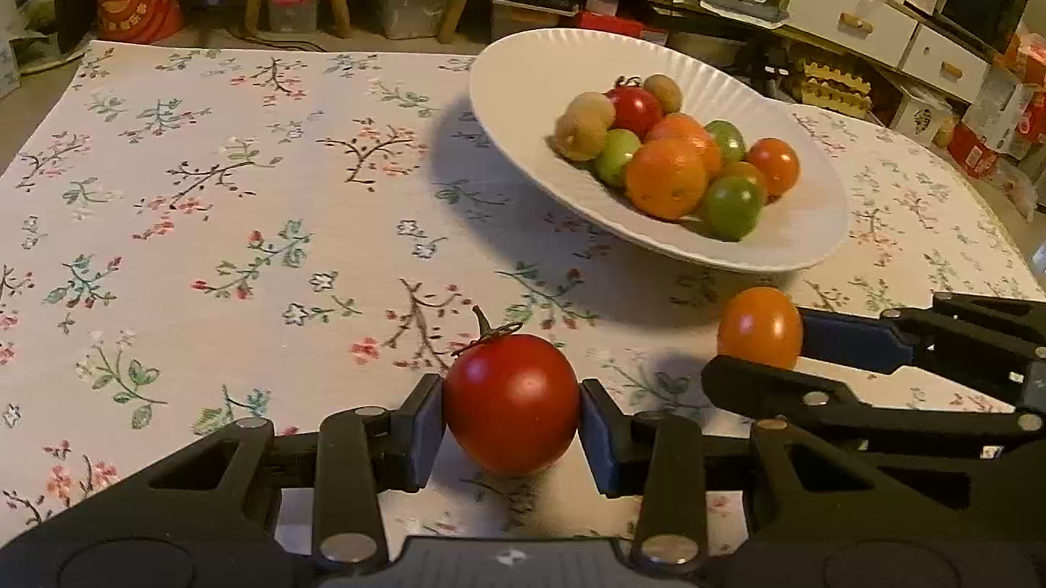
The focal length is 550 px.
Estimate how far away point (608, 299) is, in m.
0.225
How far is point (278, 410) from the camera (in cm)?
16.3
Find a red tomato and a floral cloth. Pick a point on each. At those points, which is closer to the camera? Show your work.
Red tomato: pixel (510, 405), depth ≈ 13.1 cm
Floral cloth: pixel (235, 204), depth ≈ 22.2 cm
Comparison: 13.1 < 22.2
Answer: red tomato
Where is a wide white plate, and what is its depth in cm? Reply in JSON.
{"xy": [527, 116], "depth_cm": 26.3}
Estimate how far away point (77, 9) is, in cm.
84.5
